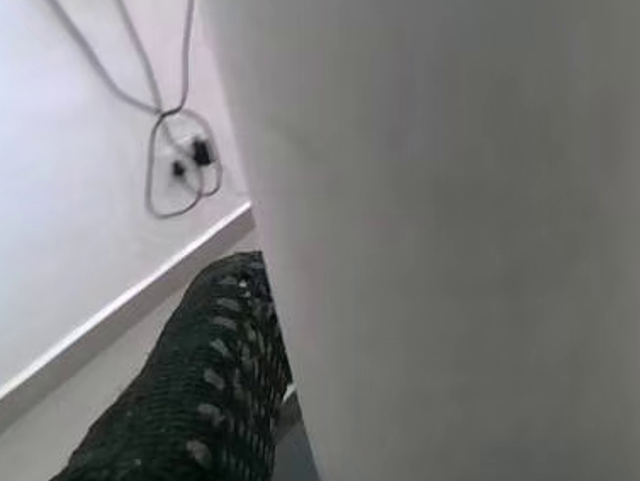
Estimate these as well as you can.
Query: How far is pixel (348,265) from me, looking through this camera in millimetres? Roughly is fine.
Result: 54 millimetres.
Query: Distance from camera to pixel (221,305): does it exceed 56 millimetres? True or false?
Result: True.
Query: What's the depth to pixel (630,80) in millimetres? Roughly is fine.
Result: 47 millimetres.
